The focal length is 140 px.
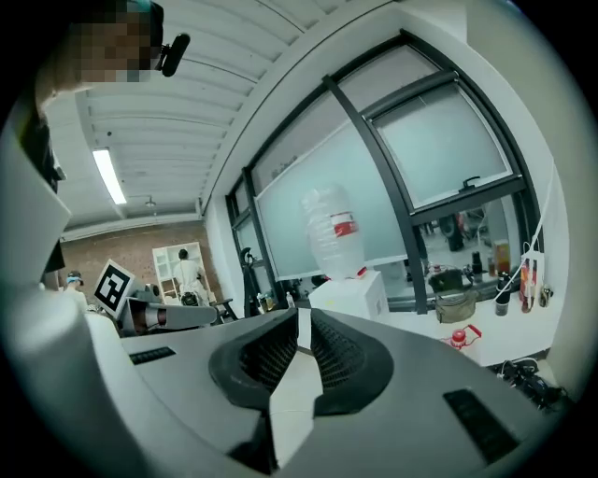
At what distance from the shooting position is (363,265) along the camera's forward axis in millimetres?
644

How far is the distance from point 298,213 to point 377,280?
3.623ft

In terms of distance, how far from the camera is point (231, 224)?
2.68 m

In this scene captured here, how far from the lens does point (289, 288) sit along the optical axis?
191.0 cm

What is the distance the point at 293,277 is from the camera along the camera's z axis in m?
1.73

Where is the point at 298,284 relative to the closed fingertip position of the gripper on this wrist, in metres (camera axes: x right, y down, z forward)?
(-0.037, 0.529, 1.681)

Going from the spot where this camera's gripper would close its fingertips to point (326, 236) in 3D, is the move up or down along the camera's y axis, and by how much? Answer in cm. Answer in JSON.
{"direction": "up", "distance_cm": 6.6}

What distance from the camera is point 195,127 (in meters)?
1.28

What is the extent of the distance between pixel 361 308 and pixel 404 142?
111.6 cm

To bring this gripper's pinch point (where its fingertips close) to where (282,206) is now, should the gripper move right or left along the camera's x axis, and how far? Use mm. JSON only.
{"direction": "left", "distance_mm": 228}

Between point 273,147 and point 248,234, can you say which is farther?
point 248,234

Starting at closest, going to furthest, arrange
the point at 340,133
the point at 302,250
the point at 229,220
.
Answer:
the point at 340,133 < the point at 302,250 < the point at 229,220

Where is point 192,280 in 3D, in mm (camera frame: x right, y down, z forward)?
(-1843, 688, 1976)

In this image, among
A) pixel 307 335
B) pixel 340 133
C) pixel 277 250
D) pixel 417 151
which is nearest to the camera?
pixel 417 151

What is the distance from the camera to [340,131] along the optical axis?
3.471 ft

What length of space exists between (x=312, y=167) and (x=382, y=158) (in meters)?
0.69

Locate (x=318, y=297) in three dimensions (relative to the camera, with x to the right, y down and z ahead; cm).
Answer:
(7.6, 27.2, 63.4)

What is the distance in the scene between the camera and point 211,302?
91.79 inches

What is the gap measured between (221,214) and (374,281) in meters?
2.89

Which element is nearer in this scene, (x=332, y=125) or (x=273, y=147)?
(x=332, y=125)

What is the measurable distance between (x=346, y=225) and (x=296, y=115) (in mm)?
1600

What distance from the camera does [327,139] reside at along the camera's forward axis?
1.16 meters

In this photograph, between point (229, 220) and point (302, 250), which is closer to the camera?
point (302, 250)

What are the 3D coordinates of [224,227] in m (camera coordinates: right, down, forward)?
(-1.523, -0.242, 2.583)

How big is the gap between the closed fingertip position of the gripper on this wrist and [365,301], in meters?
0.49

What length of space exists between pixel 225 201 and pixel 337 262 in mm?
2913

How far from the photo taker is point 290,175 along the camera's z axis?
1543 mm
